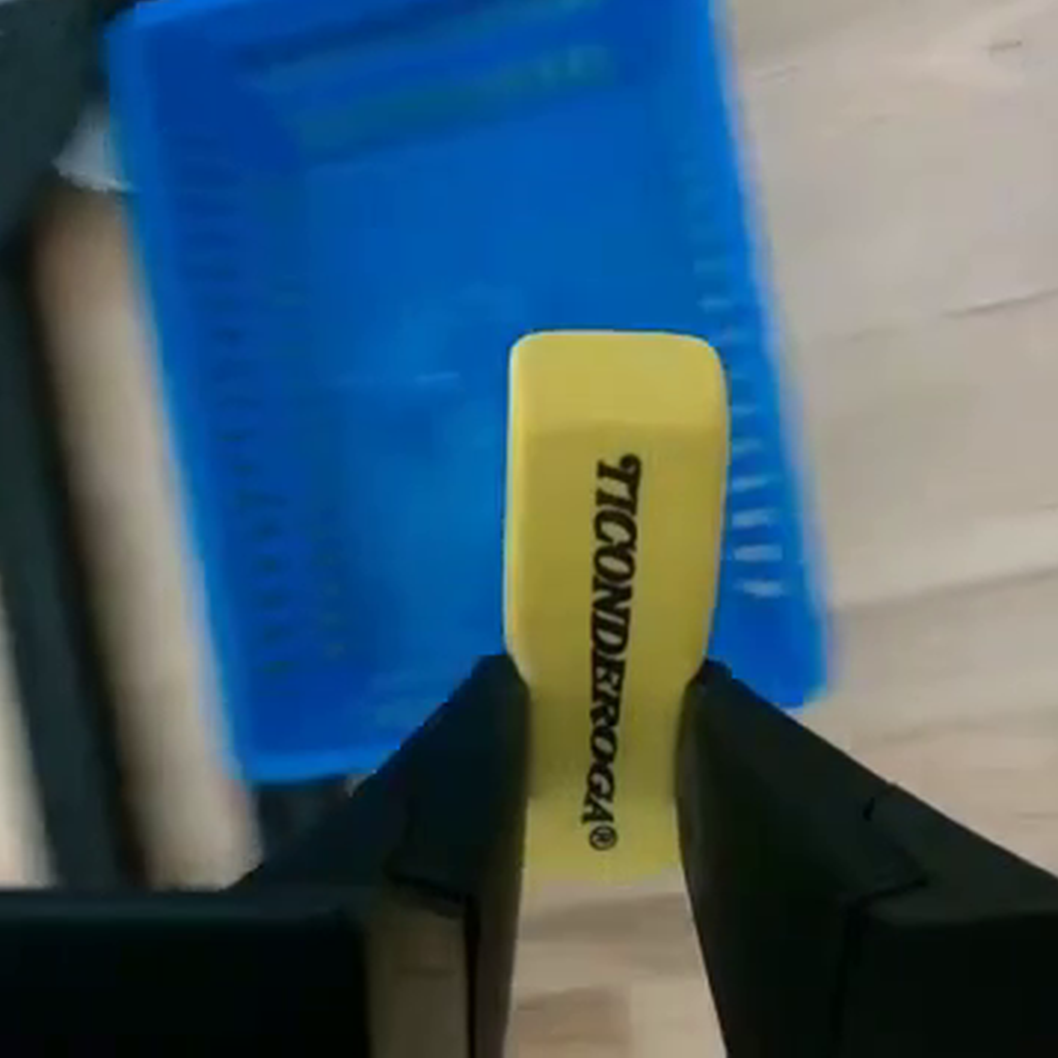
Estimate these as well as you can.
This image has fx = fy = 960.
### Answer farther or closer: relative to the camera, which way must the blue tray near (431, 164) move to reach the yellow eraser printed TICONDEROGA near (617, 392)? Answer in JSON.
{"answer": "closer"}

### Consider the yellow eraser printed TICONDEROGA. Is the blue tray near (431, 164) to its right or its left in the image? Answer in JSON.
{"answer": "left"}

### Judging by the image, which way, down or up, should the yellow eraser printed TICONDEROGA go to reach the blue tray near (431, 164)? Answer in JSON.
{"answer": "up"}

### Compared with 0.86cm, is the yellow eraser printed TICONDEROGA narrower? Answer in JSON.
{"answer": false}

